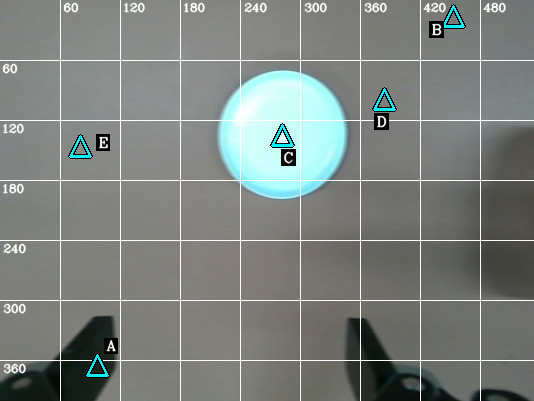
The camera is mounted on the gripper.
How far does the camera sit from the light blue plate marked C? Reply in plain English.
587 mm.

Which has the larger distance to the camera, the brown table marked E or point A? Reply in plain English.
It would be the brown table marked E.

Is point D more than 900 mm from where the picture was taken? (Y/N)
N

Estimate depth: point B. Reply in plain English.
Estimated at 554 mm.

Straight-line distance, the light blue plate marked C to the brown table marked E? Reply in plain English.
It's about 318 mm.

